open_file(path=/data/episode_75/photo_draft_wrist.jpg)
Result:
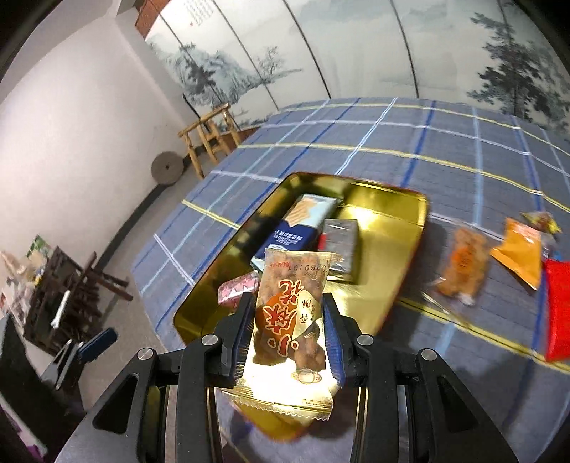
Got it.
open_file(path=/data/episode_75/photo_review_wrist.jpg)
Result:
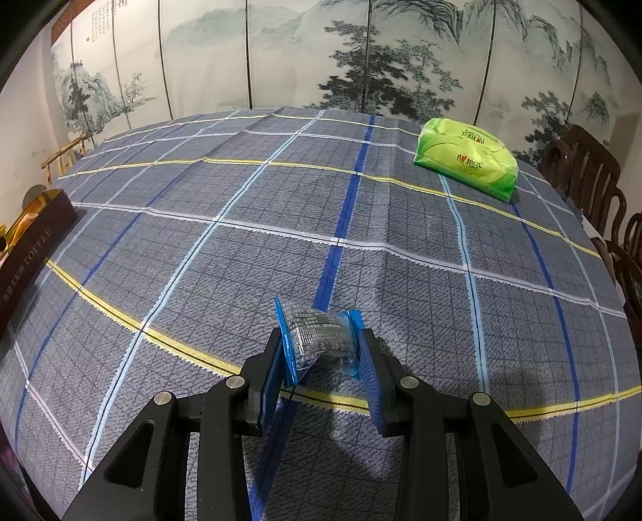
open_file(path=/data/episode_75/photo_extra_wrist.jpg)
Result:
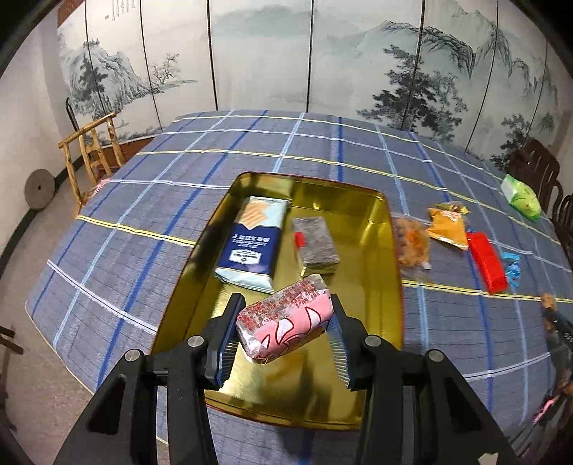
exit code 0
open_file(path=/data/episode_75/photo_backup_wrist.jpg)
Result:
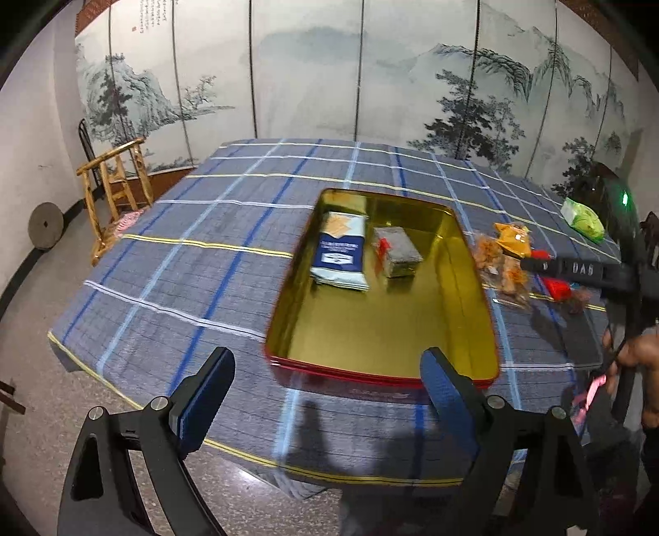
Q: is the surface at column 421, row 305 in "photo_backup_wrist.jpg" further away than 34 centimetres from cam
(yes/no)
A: No.
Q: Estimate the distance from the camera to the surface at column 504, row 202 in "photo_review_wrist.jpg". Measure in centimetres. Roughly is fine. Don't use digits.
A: Twenty-four centimetres.
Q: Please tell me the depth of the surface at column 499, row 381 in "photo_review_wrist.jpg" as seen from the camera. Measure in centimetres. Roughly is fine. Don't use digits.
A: Eleven centimetres.
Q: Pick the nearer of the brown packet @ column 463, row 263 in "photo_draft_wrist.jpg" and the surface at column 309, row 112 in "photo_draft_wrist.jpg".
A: The brown packet @ column 463, row 263 in "photo_draft_wrist.jpg".
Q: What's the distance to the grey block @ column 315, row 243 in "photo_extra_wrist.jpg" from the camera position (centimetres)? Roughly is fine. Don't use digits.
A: Twenty-one centimetres.
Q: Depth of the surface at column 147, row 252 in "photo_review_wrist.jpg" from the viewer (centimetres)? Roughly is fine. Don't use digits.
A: Seventeen centimetres.
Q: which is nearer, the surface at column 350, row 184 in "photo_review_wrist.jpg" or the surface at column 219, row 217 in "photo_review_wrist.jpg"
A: The surface at column 219, row 217 in "photo_review_wrist.jpg".
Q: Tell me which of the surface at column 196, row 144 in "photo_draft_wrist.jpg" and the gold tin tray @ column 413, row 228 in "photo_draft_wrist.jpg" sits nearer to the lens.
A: The gold tin tray @ column 413, row 228 in "photo_draft_wrist.jpg".
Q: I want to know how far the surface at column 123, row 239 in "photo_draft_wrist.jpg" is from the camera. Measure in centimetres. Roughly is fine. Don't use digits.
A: Two hundred forty-four centimetres.
